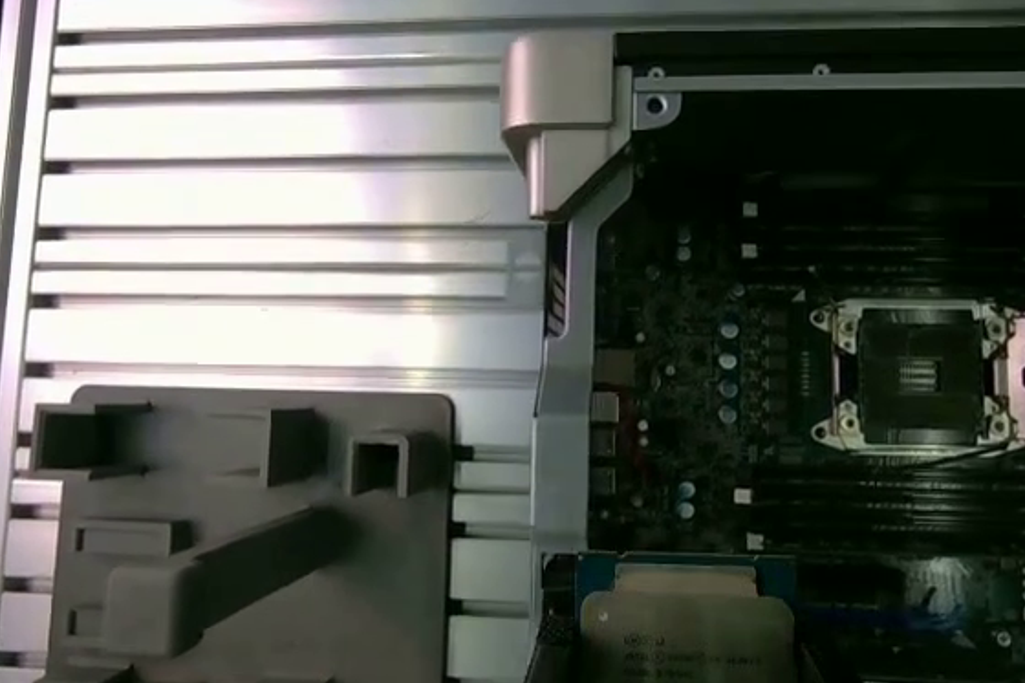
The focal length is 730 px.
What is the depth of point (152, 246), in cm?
41.4
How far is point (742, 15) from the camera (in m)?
0.397
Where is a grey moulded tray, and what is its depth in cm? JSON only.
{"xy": [251, 581], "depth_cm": 30.2}
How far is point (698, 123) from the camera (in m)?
0.239
